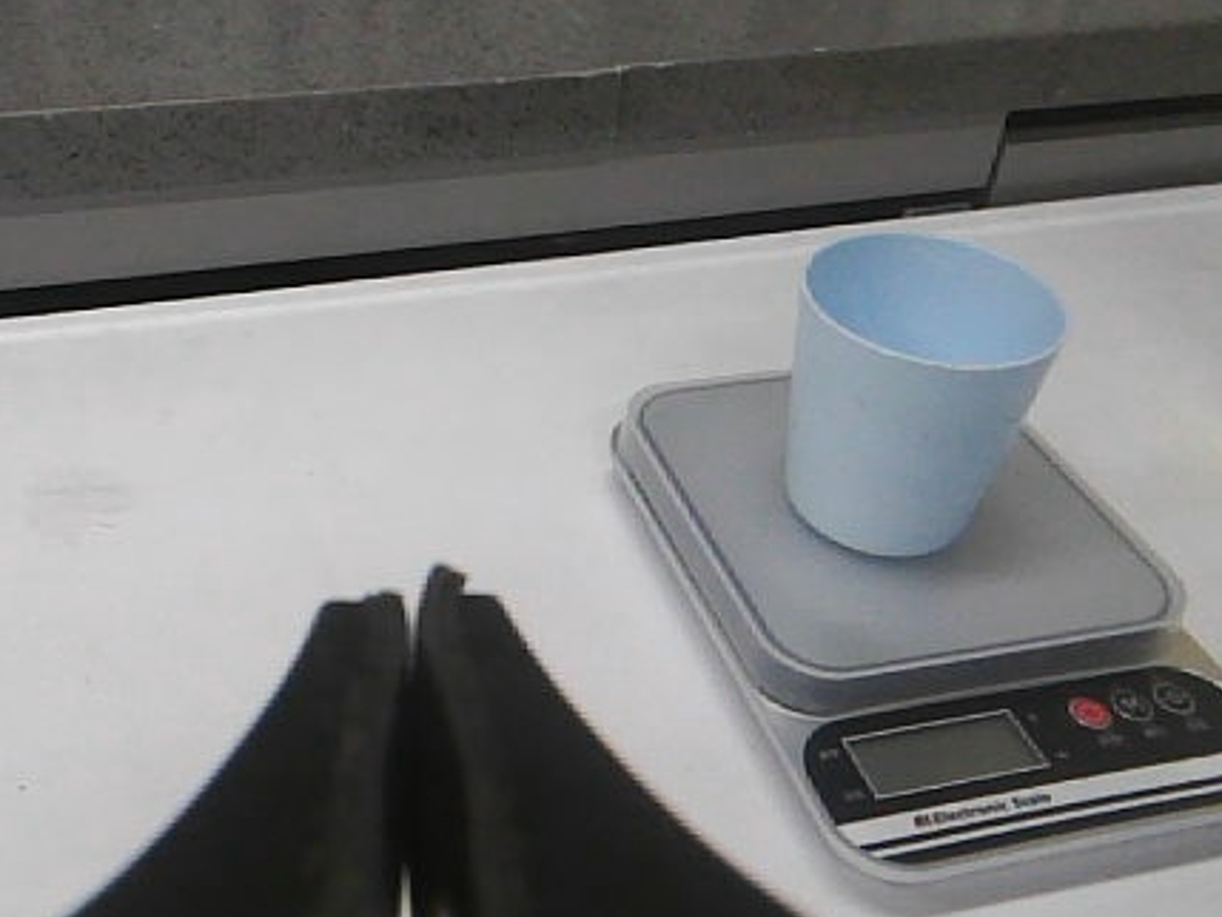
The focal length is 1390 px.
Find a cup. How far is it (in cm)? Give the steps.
Location: (927, 331)
Edges: (823, 533), (964, 243)
Span in the image = sqrt((964 - 823)^2 + (533 - 243)^2) = 322 px
Actual span ≈ 10.1 cm
Distance = focal length * actual span / span in the image = 1390 * 10.1 / 322 = 43.6 cm
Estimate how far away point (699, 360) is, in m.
0.598
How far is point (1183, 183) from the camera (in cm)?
75.3
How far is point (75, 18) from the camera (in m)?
0.642
